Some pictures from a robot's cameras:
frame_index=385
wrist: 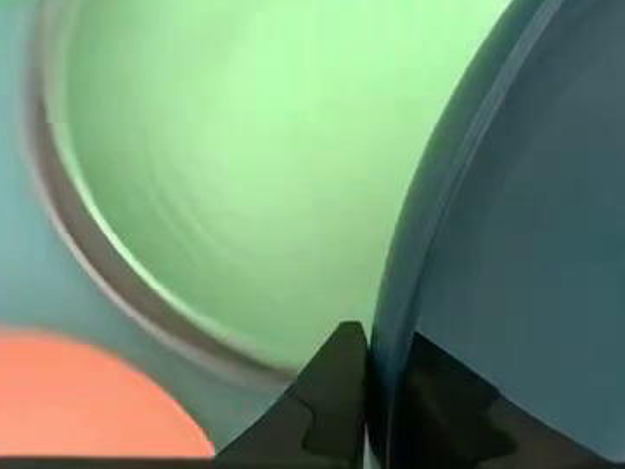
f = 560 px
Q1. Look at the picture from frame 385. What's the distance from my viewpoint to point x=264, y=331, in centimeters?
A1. Around 22.1 centimeters.

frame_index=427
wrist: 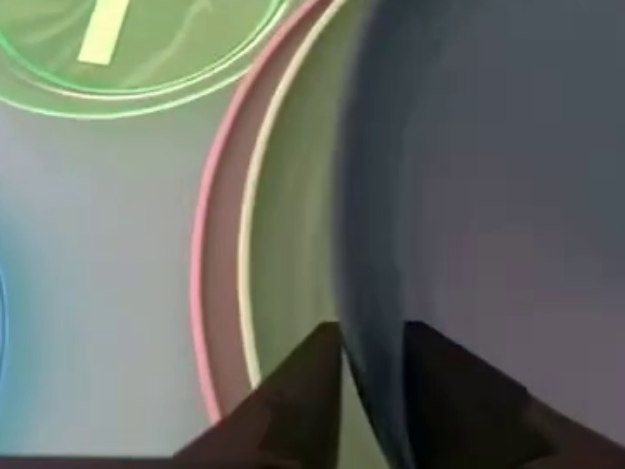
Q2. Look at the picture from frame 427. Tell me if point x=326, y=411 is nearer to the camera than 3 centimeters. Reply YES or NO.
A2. NO.

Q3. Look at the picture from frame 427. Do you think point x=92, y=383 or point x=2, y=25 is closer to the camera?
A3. Point x=92, y=383.

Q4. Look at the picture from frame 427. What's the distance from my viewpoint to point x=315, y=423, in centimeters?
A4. Around 6.5 centimeters.

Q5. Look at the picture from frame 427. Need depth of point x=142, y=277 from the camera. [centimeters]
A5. Around 18.5 centimeters.

